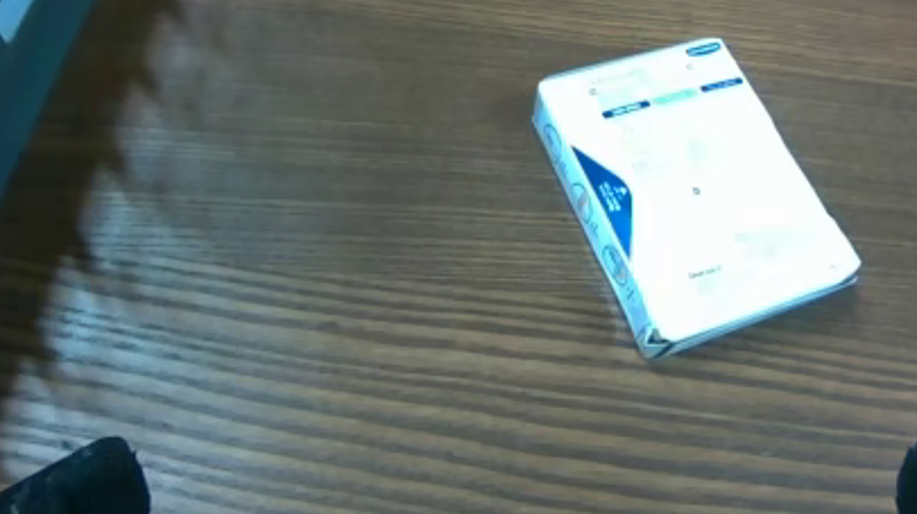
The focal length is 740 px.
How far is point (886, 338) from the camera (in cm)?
26.5
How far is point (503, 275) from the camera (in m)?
0.26
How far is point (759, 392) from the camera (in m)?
0.25
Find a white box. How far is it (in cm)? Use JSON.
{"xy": [718, 241], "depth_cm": 24.9}
